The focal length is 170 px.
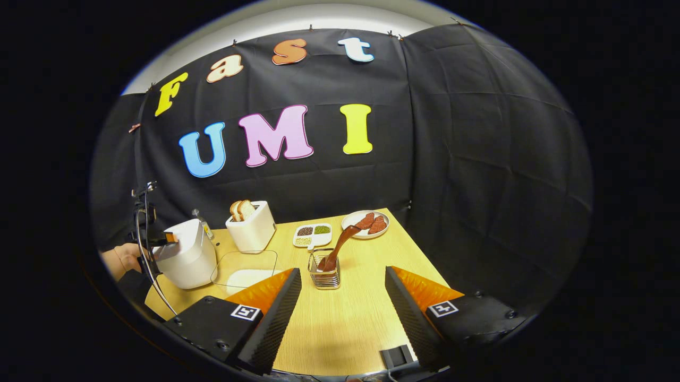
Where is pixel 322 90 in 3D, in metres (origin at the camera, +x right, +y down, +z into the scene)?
(-0.093, -0.620, 0.732)

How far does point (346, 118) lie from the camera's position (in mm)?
799

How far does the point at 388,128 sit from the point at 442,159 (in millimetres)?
352

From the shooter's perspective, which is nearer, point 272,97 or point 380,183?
point 272,97

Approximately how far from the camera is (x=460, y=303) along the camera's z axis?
5.7 cm

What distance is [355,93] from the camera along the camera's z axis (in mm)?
764

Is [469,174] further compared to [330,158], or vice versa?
[330,158]

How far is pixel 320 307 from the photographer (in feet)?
1.085

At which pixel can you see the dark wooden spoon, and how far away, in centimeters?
(340,245), 40.8 centimeters

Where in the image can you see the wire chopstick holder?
(324,276)

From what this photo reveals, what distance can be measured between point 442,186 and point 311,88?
0.905 m

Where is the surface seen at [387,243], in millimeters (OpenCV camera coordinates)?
(163, 195, 565)

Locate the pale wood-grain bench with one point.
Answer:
[340,329]

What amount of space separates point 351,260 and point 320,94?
868 mm

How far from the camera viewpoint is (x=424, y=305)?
0.072 meters

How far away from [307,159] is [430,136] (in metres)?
0.673

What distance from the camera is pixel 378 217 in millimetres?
712

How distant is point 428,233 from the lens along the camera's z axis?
0.926 m

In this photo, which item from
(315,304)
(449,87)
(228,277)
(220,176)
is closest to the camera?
(315,304)

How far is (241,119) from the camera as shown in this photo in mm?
689
